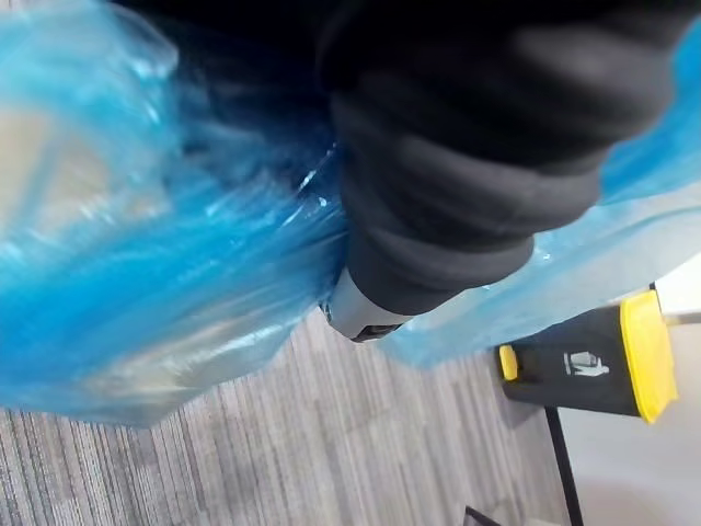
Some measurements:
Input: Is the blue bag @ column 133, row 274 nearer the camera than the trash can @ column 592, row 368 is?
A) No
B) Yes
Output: B
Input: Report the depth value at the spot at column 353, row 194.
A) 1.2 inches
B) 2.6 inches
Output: B
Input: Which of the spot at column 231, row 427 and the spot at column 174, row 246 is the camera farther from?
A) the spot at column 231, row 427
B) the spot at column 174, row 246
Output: A
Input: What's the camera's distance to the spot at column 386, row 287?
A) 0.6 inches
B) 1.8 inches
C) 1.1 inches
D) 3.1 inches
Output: D
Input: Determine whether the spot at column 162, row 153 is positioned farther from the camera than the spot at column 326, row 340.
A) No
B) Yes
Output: A
